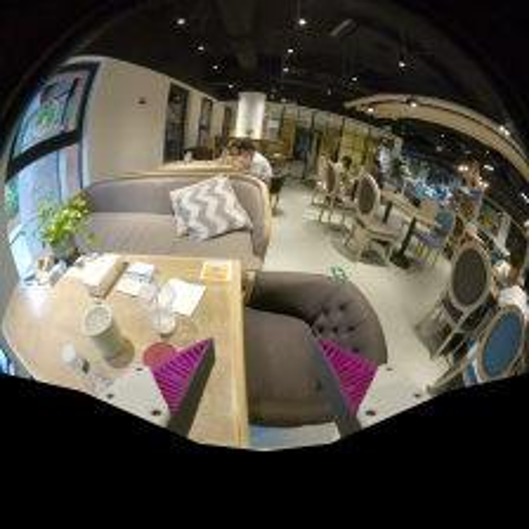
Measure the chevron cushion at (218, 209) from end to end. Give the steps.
True size ≈ 35.2 cm
Edges: (186, 224), (236, 202)
Size in pixels = √((236 − 186)² + (224 − 202)²) = 55 px
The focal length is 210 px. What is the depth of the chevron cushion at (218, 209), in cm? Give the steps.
Depth = focal length × true size ÷ size in pixels = 210 × 35.2 ÷ 55 = 134.4 cm
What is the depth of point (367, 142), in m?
5.195
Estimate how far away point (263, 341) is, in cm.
75.2
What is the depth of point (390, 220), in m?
3.910
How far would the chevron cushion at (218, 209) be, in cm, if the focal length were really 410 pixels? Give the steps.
Depth = focal length × true size ÷ size in pixels = 410 × 35.2 ÷ 55 = 262.4 cm
